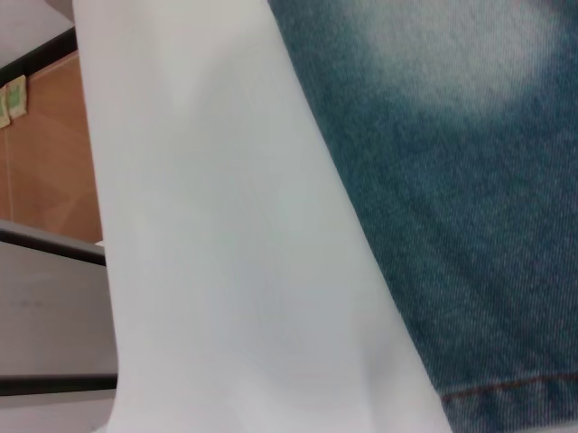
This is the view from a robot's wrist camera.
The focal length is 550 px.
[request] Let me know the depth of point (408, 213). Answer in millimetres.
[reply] About 230 mm.
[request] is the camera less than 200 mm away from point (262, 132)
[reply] No.
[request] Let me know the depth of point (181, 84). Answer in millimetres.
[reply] About 290 mm.
